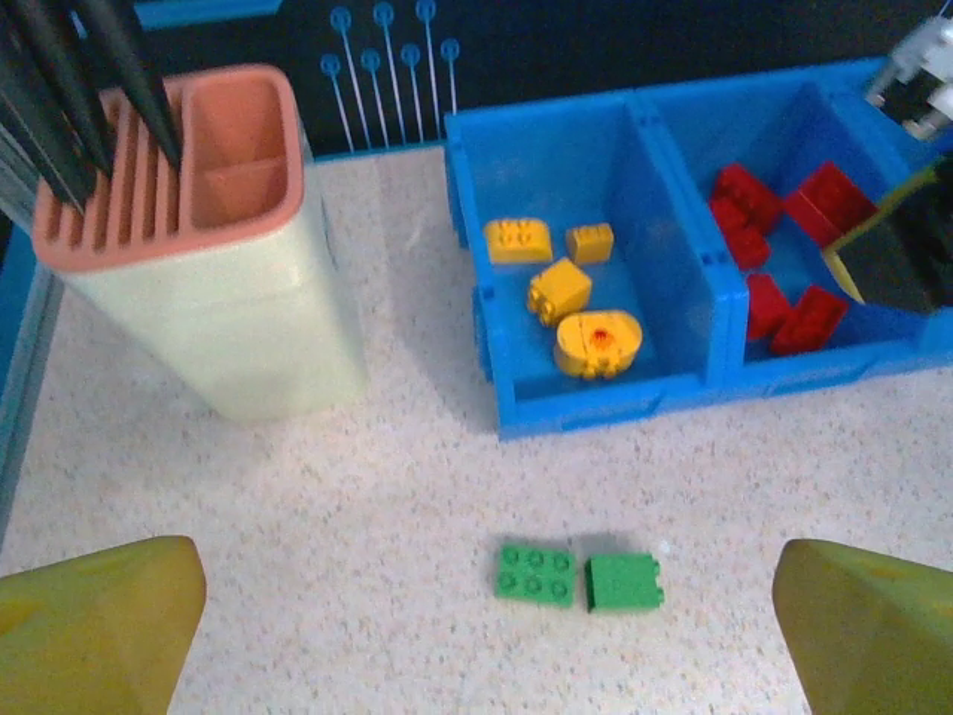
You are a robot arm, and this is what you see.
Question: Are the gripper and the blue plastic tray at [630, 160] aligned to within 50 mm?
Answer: nope

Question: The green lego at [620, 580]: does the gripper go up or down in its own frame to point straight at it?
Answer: down

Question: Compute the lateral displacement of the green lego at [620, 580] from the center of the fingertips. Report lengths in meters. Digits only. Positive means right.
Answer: 0.083

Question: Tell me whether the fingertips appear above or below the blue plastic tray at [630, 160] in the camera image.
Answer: below

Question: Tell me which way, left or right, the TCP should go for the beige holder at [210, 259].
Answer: left

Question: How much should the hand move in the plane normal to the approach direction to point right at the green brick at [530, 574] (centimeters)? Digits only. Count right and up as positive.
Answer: (3.0, -21.7)

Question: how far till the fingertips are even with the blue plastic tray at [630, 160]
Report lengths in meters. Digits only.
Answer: 0.407

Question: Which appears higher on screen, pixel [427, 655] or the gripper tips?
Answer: the gripper tips

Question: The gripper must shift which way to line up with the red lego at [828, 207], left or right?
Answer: right

